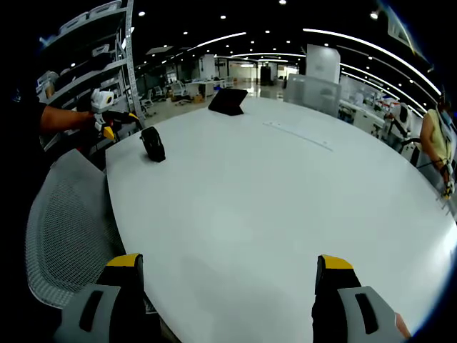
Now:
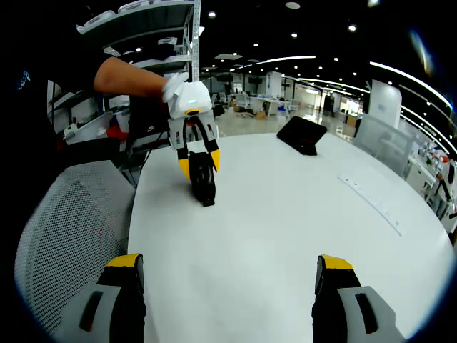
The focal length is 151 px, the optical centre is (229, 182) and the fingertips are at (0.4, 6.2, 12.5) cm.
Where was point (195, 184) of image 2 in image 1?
[149, 149]
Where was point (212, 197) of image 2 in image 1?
[163, 155]
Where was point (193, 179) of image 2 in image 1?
[148, 146]
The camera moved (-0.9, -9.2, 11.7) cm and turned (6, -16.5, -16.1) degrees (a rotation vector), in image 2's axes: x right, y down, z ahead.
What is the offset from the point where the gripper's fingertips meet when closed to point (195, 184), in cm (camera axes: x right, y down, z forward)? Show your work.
Same point in image 1: (149, 149)
Lens distortion: too large to triangulate
Depth by eye ≈ 29.2 cm
Right of the camera ≈ -6.8 cm
Down from the camera ≈ 0.4 cm
From the fingertips = (right, down, depth) - fingertips = (-6.8, 0.4, 29.2) - (0.4, 6.2, 12.5) = (-7.2, -5.8, 16.7) cm
Between the fingers? no
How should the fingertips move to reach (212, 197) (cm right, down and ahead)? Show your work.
Same point in image 1: (163, 155)
Lens distortion: too large to triangulate
Depth by eye ≈ 30.1 cm
Right of the camera = (x - centre x) · depth / focal length = (212 - 229) · 30.1 / 151 = -3.4 cm
Down from the camera = (y - centre y) · depth / focal length = (197 - 182) · 30.1 / 151 = 3.0 cm
From the fingertips = (right, down, depth) - fingertips = (-3.4, 3.0, 30.1) - (0.4, 6.2, 12.5) = (-3.8, -3.2, 17.6) cm
Between the fingers? no
